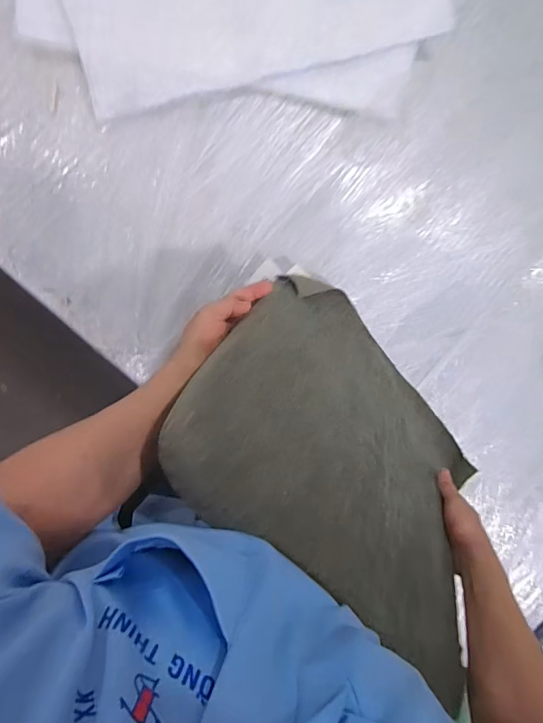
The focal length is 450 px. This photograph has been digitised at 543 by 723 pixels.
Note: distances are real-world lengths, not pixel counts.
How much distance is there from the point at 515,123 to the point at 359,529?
0.70 meters

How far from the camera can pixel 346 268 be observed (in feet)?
2.40

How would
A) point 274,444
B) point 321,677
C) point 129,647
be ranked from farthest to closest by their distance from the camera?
1. point 274,444
2. point 321,677
3. point 129,647

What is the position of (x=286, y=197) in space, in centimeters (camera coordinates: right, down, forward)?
(2.3, -25.8, 71.0)

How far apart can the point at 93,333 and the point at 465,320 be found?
0.61m

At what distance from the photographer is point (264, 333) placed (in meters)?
0.53

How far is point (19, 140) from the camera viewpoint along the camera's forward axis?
66.7 cm

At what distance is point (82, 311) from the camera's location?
70.3 centimetres

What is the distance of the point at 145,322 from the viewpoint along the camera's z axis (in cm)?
70.8

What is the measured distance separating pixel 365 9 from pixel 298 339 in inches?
20.31

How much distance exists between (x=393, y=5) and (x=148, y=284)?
557 millimetres

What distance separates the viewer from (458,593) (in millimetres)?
576

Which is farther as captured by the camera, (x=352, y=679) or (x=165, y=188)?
(x=165, y=188)

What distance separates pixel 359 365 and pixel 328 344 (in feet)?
0.22

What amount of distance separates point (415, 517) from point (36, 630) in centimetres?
45.7

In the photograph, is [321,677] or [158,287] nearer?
[321,677]

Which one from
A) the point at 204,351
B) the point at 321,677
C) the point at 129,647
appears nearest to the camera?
the point at 129,647

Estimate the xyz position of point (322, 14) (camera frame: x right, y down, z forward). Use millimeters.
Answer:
(75, -513, 669)

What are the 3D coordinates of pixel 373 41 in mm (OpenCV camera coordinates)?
(153, -479, 678)

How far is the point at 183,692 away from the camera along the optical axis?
0.20 metres

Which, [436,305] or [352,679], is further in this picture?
[436,305]

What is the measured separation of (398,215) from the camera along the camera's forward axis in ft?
2.39

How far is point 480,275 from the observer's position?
29.43 inches
